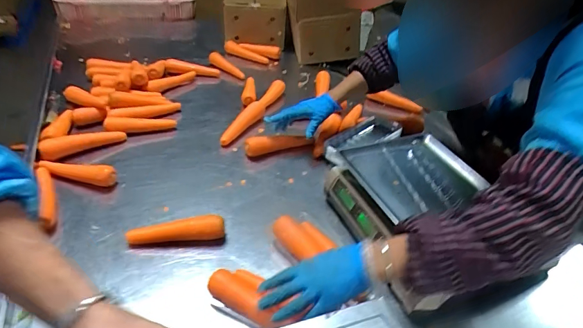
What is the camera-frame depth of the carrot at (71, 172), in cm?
83.4
